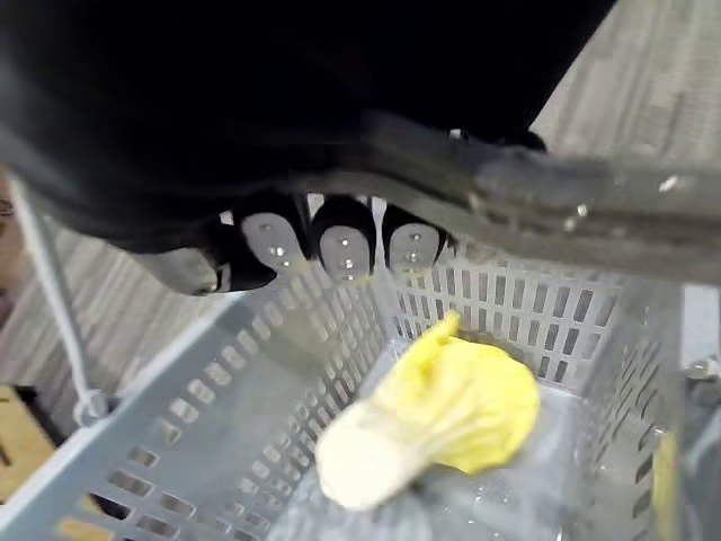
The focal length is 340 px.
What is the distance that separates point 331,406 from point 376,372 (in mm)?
62

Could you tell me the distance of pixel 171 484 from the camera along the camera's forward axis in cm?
19.1

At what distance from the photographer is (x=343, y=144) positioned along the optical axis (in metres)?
0.061

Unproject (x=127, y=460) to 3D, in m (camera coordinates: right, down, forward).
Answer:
(-0.109, 0.086, 0.164)

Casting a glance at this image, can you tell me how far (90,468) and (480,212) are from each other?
0.188 meters

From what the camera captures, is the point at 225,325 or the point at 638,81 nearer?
the point at 225,325

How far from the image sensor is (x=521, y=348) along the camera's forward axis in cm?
28.4

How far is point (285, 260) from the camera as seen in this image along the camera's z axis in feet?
0.303

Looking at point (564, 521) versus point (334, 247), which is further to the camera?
point (564, 521)

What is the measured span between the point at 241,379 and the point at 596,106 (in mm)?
911

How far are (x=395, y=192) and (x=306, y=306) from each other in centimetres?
19.9

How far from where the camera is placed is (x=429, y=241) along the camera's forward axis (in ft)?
0.270

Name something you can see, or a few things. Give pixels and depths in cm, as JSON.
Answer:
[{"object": "handle", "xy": [562, 196], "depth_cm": 5.0}]

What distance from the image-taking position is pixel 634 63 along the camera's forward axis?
733 mm

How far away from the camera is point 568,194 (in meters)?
0.050

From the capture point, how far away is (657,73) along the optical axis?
2.329 ft

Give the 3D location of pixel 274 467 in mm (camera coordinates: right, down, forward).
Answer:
(-59, 141, 261)

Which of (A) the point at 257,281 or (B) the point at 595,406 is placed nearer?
(A) the point at 257,281
